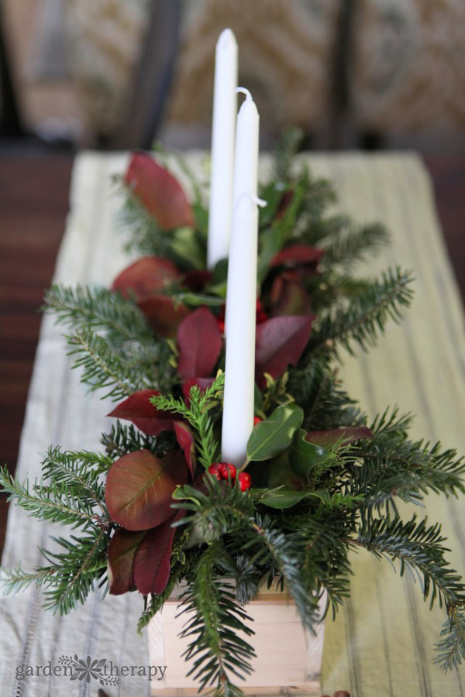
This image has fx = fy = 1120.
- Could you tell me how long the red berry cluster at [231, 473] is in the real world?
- It measures roughly 3.2cm.
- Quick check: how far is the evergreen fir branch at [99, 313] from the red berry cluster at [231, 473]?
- Just about 24.9cm.
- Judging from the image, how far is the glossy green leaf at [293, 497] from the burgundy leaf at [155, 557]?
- 10.2cm
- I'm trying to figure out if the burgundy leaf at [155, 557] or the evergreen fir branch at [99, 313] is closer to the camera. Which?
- It looks like the burgundy leaf is nearer.
